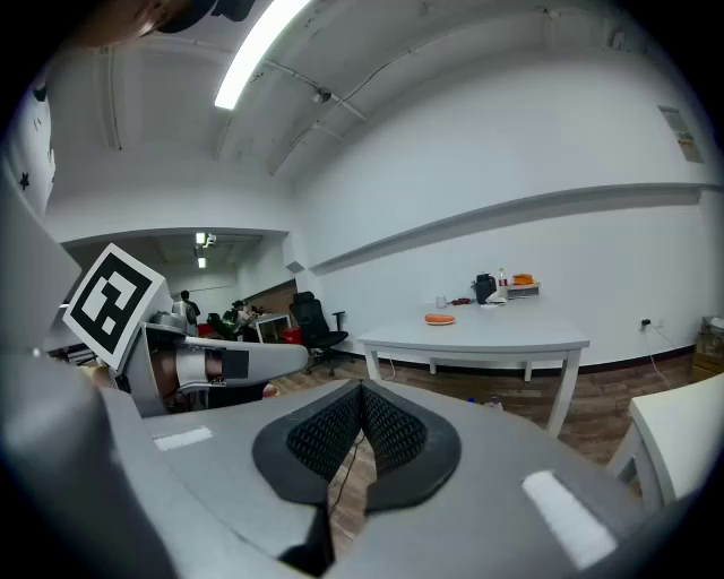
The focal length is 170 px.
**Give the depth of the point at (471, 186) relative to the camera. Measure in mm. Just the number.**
1064

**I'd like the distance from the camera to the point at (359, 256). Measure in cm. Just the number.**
206.4

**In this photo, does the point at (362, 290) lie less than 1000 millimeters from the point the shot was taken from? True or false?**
false

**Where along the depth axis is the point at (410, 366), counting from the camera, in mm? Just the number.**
1811

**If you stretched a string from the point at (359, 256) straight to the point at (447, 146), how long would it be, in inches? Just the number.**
57.5

